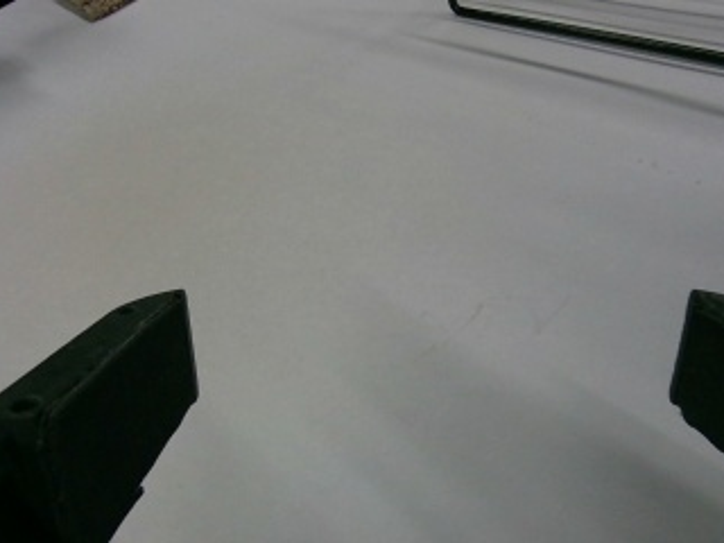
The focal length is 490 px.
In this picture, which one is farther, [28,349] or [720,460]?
[28,349]

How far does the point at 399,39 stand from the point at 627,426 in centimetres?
22.1

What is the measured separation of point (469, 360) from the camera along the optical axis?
5.53 inches

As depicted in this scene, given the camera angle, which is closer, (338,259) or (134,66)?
(338,259)

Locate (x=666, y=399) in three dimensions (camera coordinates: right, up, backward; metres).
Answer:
(0.076, -0.032, -0.119)

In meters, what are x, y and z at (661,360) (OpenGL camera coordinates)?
(0.079, -0.023, -0.125)

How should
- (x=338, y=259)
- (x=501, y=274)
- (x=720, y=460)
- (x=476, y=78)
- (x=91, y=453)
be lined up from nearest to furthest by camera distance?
(x=91, y=453) < (x=720, y=460) < (x=501, y=274) < (x=338, y=259) < (x=476, y=78)

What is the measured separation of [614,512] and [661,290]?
0.063 metres

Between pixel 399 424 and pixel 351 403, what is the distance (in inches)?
0.62

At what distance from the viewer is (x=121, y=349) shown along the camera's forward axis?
7.0 centimetres

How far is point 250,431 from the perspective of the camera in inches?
5.80

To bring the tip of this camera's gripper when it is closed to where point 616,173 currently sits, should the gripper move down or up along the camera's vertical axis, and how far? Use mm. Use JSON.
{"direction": "up", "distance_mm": 41}

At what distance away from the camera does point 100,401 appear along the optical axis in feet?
0.214

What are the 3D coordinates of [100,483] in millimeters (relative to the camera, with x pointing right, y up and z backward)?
(-33, -27, -64)

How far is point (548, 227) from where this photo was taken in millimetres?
161

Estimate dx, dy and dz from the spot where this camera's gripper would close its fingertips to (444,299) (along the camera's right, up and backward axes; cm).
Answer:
(1.2, -0.3, -4.4)

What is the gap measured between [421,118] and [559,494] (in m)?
0.158

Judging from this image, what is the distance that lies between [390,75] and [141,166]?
0.442 ft

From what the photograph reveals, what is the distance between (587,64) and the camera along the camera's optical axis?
0.206 m

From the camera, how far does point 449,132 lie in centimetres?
20.4

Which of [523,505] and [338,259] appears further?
[338,259]

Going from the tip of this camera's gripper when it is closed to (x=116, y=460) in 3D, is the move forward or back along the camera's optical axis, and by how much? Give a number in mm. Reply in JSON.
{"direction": "back", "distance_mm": 44}

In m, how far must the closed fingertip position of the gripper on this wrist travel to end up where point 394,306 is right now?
0.048

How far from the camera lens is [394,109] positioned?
224mm

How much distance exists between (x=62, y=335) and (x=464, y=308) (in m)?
0.155

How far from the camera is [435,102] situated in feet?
0.719

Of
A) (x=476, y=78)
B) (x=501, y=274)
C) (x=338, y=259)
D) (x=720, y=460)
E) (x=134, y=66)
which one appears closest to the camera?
(x=720, y=460)
